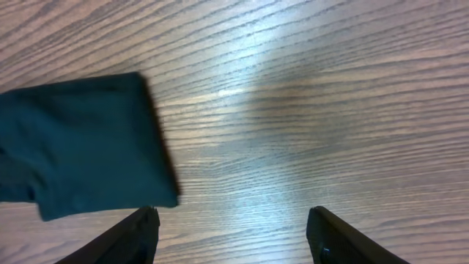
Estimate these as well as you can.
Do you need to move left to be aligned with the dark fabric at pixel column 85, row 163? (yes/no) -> yes
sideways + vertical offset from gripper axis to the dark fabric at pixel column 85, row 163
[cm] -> left by 17.3 centimeters, down by 7.9 centimeters
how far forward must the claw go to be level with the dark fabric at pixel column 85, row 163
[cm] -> ~16.3 centimeters
